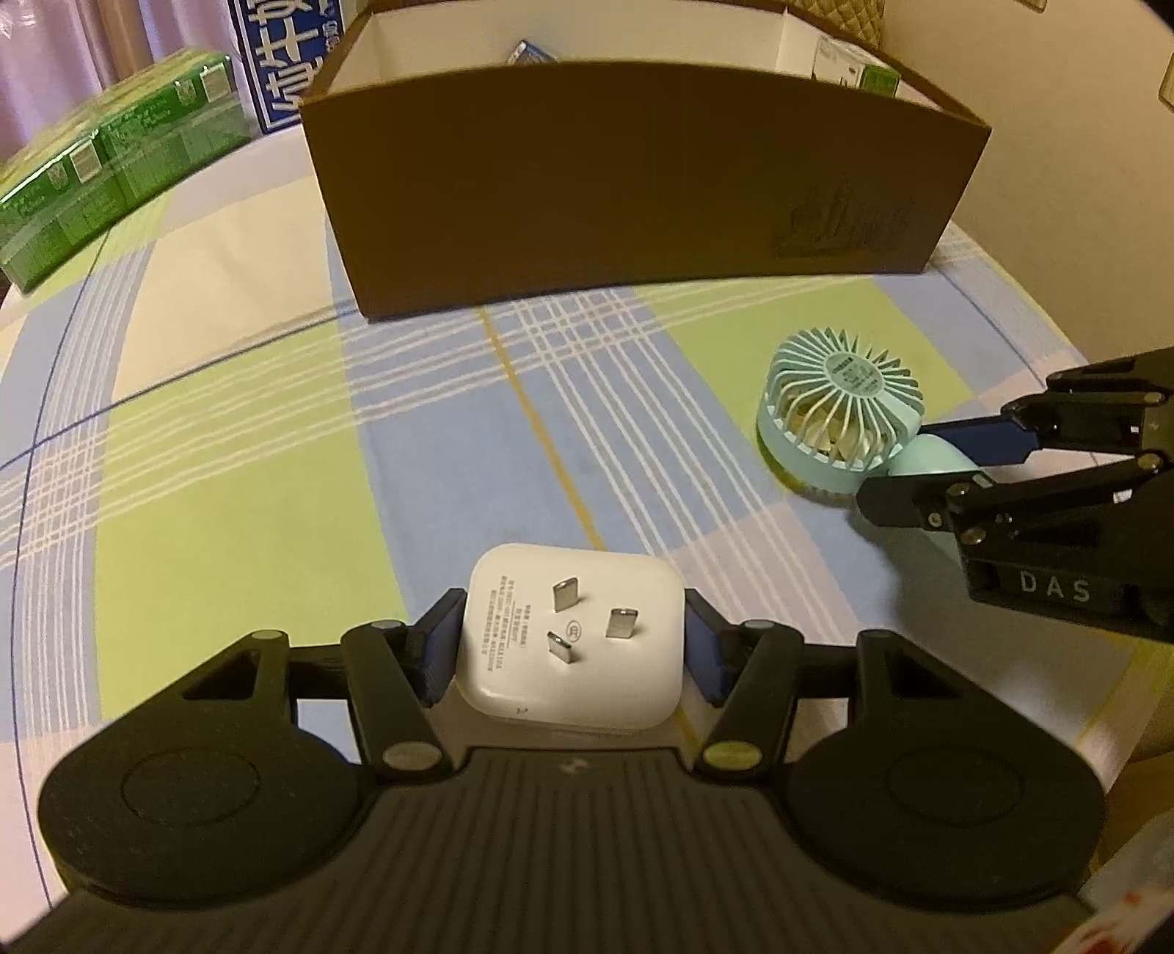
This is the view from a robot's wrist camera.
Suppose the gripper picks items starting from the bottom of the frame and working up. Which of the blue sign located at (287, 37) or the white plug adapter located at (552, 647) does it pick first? The white plug adapter.
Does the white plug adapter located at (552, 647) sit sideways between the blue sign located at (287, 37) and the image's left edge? No.
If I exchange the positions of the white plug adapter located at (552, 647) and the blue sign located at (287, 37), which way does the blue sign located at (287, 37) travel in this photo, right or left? Right.
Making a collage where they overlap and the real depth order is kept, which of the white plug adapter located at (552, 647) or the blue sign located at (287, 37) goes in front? The white plug adapter.
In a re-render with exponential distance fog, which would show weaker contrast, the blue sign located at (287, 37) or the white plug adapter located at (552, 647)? The blue sign.
